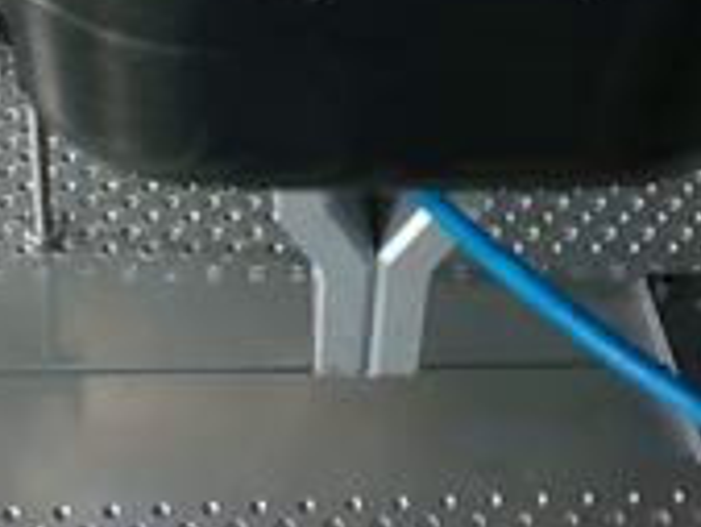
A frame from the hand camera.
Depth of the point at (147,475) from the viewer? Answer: 51.8 cm
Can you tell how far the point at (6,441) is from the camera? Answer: 51.7 cm
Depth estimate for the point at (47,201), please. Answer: 57.3 cm
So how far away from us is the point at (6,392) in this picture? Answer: 53.3 cm
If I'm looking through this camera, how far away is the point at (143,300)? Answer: 57.6 cm
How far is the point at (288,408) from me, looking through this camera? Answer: 55.0 cm
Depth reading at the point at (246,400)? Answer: 55.0 cm
